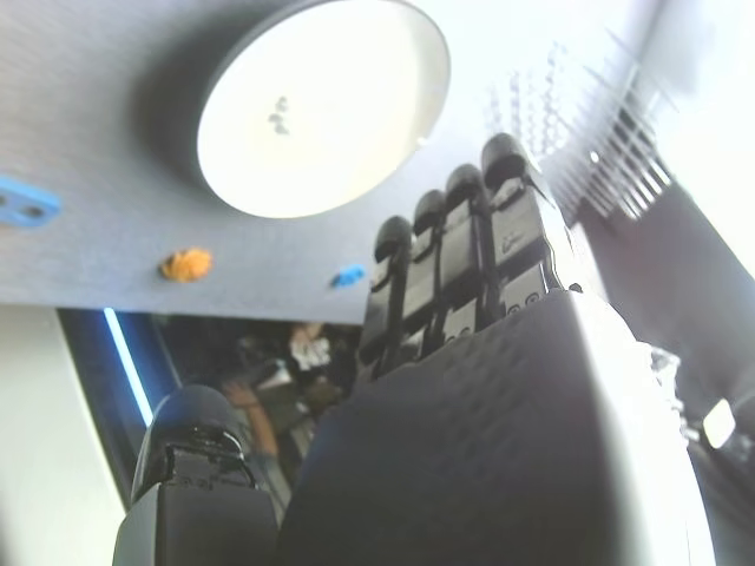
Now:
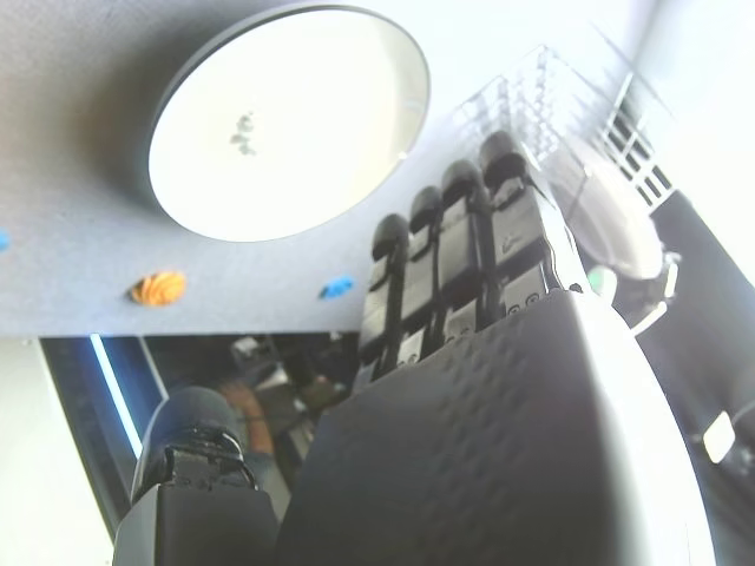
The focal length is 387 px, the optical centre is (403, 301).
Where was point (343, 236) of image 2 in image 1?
[359, 222]
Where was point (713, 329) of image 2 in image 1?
[711, 321]
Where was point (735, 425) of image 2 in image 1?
[735, 412]
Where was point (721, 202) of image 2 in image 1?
[720, 195]
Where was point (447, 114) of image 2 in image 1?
[462, 105]
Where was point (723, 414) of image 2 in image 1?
[723, 401]
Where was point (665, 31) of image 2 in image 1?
[668, 30]
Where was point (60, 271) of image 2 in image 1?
[102, 242]
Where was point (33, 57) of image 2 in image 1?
[107, 31]
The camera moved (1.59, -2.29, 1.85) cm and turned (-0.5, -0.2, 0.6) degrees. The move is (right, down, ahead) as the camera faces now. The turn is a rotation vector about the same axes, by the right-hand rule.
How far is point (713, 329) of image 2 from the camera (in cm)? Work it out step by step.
In image 1: (711, 321)
Lens distortion: small
Corrected for the turn = (711, 321) rotated by (0.5, 0.2, -0.6) degrees = (713, 314)
Shift in y = 314 − 329 = -15 px
Pixels from centre = 314 − 301 = 13 px
Depth = (focal length × move down − pixels from centre × move ahead) ÷ shift = (387 × (-2.29) − 13 × 1.85) ÷ (-15) = (-886.23 − 24.05) ÷ (-15) = -910.28 ÷ (-15) = 60.7 cm
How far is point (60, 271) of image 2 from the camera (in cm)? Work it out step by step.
In image 1: (102, 242)
Lens distortion: small
Corrected for the turn = (102, 242) rotated by (0.5, 0.2, -0.6) degrees = (103, 242)
Shift in x = 103 − 60 = 43 px
Pixels from centre = 103 − 403 = -300 px
Depth = (focal length × move right − pixels from centre × move ahead) ÷ shift = (387 × 1.59 − (-300) × 1.85) ÷ 43 = (615.33 − (-555)) ÷ 43 = 1170.33 ÷ 43 = 27.2 cm
